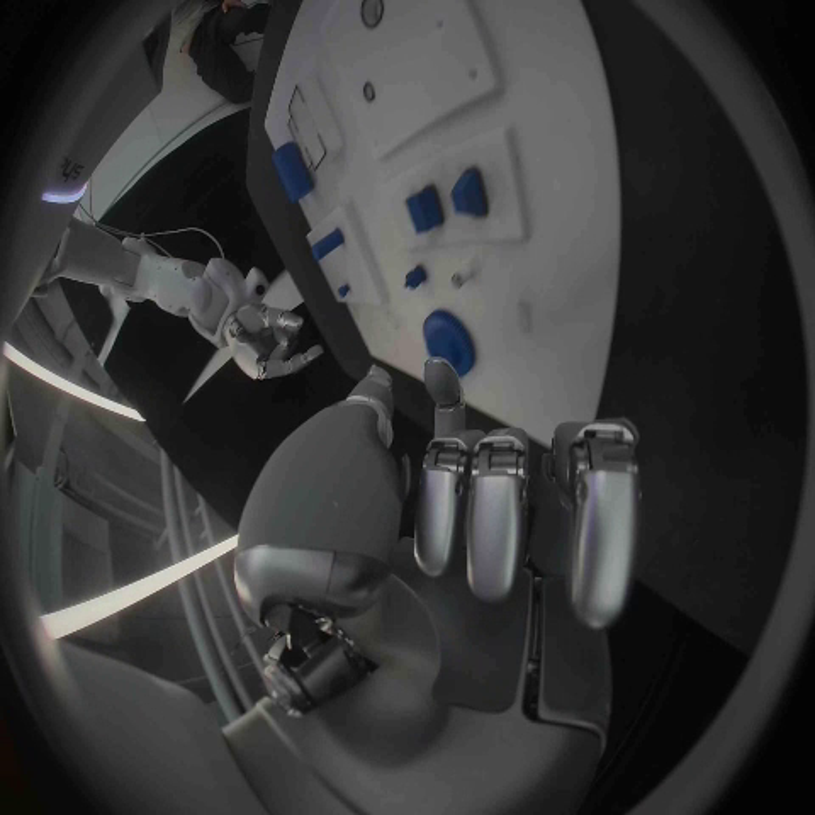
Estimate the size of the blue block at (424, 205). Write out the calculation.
True size ≈ 1.9 cm
Opposite edges: (420, 192), (431, 227)
Size in pixels = sqrt((431 - 420)^2 + (227 - 192)^2) = 37 px
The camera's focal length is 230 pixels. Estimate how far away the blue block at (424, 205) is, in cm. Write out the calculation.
Depth = focal length * true size / size in pixels = 230 * 1.9 / 37 = 11.8 cm
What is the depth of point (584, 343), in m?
0.111
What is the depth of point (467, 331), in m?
0.184
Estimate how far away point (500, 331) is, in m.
0.160
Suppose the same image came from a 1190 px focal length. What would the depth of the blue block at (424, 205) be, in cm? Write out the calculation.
Depth = focal length * true size / size in pixels = 1190 * 1.9 / 37 = 61.1 cm
